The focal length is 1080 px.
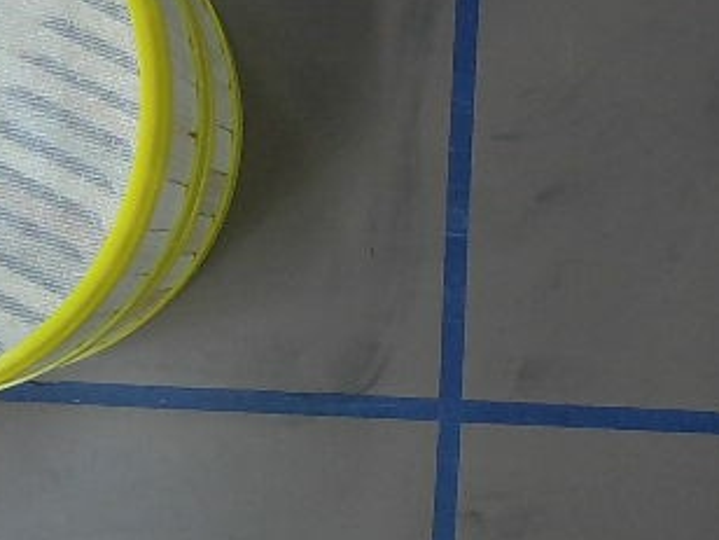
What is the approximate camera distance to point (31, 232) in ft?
1.294

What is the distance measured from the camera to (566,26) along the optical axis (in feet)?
1.515

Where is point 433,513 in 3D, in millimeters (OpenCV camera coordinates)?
(32, 107, 471)

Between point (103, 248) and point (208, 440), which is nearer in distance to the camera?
point (103, 248)

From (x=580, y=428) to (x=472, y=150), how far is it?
13.0 cm

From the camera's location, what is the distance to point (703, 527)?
1.512ft

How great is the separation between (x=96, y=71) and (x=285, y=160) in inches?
4.13

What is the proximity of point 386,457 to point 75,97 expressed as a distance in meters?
0.199

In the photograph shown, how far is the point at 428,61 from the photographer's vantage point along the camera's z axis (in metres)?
0.467

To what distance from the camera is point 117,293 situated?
37.5 cm

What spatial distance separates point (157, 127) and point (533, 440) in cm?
21.7

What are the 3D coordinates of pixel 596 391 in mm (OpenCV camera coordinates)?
(103, 53, 464)

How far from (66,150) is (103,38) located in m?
0.042

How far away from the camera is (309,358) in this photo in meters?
0.474

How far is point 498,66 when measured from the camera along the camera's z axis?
0.465m

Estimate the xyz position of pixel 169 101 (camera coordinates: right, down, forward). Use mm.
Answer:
(-62, -55, 358)

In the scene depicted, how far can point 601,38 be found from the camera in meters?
0.461

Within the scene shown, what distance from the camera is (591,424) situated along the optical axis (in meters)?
0.464

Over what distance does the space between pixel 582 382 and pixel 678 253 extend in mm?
69

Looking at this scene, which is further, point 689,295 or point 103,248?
point 689,295

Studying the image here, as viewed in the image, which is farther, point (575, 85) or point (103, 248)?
point (575, 85)
